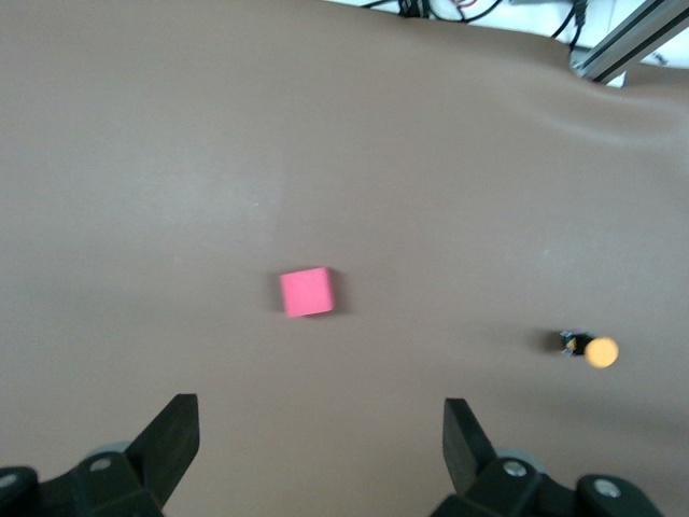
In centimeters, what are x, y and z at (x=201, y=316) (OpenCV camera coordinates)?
(-22.1, 8.0, 63.0)

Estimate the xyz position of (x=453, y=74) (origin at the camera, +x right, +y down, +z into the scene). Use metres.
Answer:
(0.154, -0.274, 0.605)

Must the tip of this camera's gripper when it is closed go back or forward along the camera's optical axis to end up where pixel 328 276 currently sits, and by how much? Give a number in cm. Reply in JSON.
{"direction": "forward", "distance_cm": 45.6}

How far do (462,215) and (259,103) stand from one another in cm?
34.2

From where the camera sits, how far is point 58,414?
64.3cm

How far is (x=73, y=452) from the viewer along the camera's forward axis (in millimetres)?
643

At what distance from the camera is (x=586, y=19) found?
22.84 inches

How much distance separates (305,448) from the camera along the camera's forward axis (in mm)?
628

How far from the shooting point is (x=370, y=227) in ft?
2.022

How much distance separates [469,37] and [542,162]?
210mm

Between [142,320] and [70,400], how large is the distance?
0.563ft

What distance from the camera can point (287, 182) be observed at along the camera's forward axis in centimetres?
62.0

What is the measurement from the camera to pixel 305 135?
61.7 centimetres

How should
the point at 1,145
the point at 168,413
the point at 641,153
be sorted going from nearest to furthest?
the point at 168,413 → the point at 641,153 → the point at 1,145

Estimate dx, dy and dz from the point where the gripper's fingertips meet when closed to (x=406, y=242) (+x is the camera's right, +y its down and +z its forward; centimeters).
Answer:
(9.6, -9.2, 45.0)

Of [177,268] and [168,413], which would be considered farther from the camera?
[177,268]

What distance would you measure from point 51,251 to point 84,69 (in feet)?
0.929

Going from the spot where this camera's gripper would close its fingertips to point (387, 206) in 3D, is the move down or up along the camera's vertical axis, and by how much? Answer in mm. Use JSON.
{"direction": "up", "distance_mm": 146}

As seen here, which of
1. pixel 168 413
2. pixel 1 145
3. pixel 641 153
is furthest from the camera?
pixel 1 145

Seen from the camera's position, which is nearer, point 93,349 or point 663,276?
point 663,276

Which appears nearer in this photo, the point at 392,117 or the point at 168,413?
the point at 168,413

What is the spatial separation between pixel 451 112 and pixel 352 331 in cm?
35.2

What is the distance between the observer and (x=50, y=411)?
644mm

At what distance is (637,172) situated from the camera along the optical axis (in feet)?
1.961

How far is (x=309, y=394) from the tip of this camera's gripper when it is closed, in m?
0.483

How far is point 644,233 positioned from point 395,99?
0.410 meters

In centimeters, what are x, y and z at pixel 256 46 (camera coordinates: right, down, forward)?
(-13.6, -32.2, 61.7)
